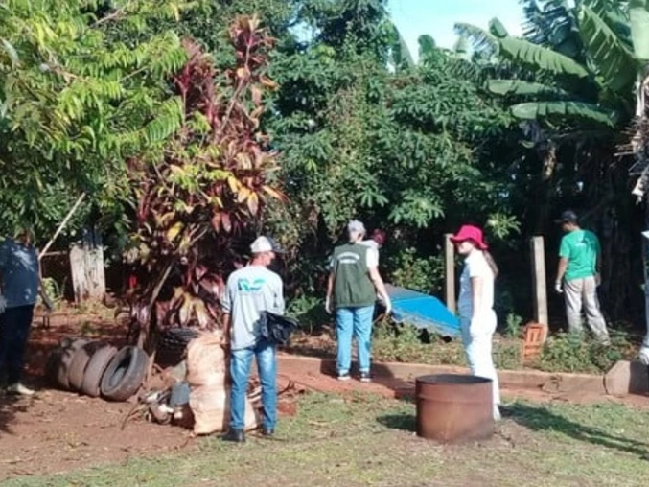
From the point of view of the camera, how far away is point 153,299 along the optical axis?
453 inches

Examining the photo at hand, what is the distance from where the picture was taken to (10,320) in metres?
10.5

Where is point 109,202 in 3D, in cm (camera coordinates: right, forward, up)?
(-228, 1088, 43)

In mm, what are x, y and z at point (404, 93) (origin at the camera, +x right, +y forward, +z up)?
(1198, 15611, 2262)

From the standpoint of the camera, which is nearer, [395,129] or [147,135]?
[147,135]

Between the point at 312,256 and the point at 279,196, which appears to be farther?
the point at 312,256

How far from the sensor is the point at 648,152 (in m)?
13.3

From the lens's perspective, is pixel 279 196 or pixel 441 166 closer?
pixel 279 196

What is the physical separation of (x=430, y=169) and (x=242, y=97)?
14.9 feet

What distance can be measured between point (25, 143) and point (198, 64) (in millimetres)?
4321

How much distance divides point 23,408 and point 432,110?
7.78 m

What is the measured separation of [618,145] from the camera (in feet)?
48.1

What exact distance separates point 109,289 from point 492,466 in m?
14.5

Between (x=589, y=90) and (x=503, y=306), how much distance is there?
345 cm

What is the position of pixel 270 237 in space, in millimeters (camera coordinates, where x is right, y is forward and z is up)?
(-775, 14889, 90)

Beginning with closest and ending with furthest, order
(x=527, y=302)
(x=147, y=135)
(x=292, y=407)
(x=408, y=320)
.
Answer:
(x=147, y=135) → (x=292, y=407) → (x=408, y=320) → (x=527, y=302)

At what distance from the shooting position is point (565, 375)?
11185 mm

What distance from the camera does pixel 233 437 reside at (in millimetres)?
8612

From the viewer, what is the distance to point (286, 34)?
16333 millimetres

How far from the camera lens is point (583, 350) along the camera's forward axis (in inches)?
475

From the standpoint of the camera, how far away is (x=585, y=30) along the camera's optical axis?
528 inches

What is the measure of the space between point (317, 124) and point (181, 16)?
8.48ft

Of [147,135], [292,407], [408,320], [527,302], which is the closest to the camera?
[147,135]
